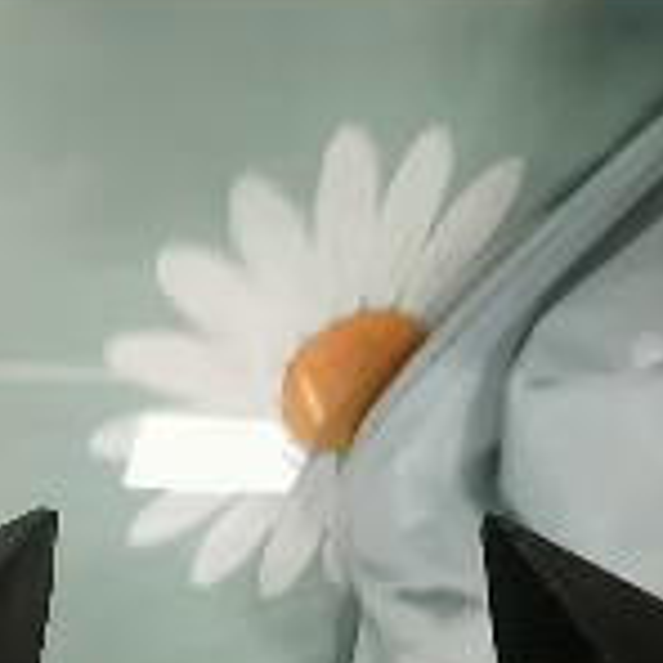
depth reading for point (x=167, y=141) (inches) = 8.1
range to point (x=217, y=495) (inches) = 9.7
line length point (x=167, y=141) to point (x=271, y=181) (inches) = 0.9
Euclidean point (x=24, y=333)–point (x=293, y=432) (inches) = 2.7
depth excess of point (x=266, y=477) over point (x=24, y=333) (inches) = 1.7
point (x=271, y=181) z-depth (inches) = 8.6
